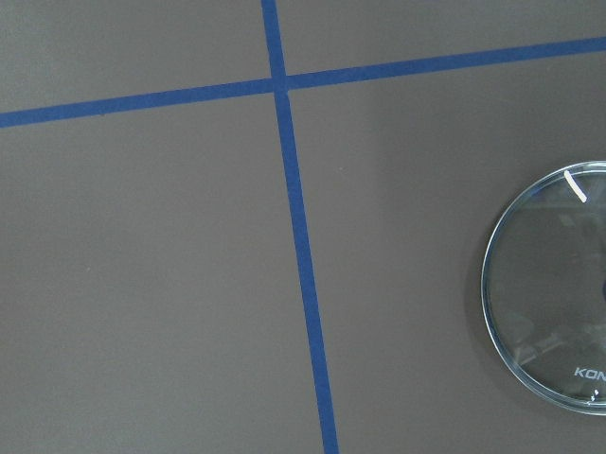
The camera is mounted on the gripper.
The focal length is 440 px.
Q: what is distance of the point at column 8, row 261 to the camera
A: ~29.8 centimeters
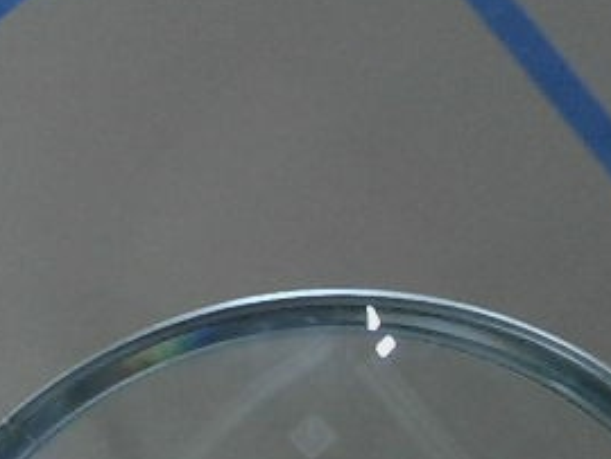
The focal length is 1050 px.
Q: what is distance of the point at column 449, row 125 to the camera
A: ~27.8 centimeters
